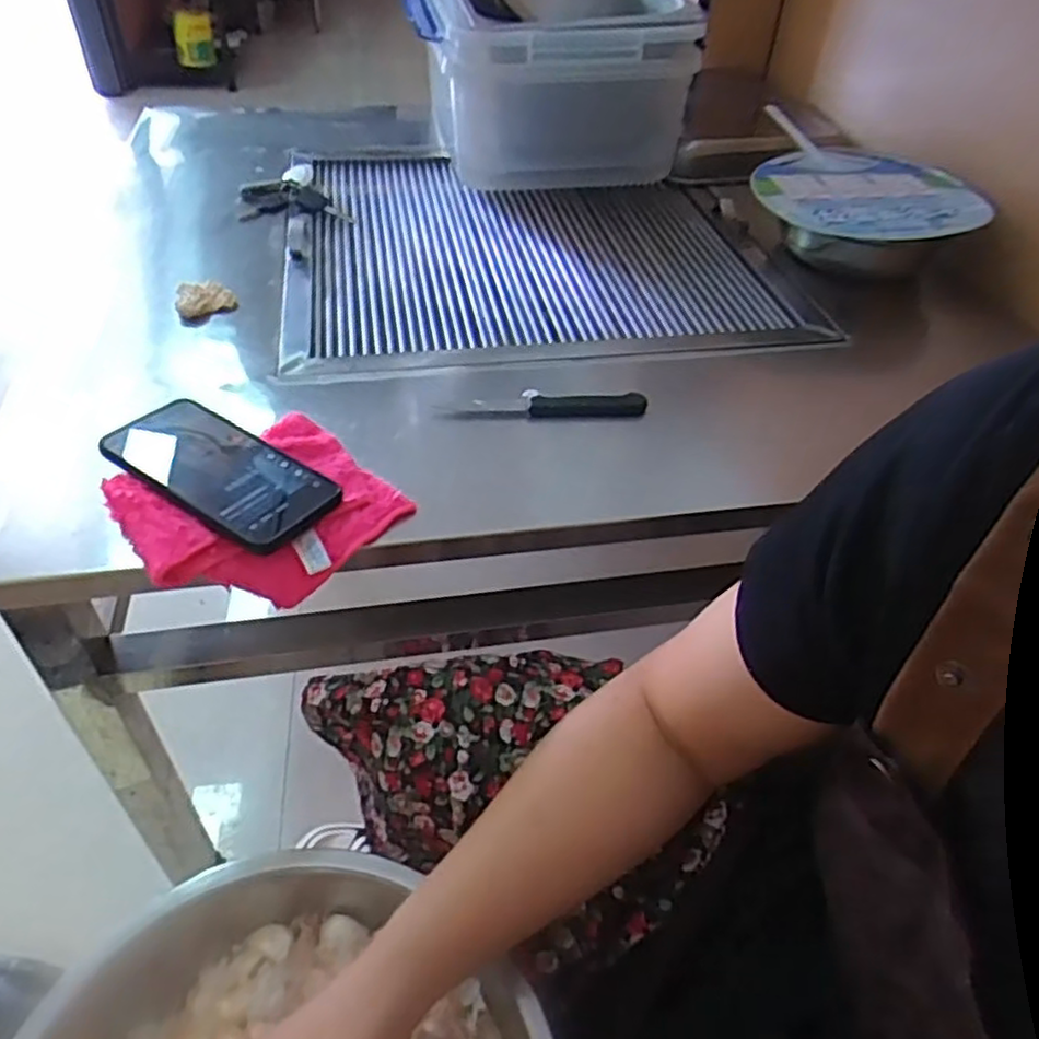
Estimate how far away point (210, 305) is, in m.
0.666
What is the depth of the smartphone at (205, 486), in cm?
49.5
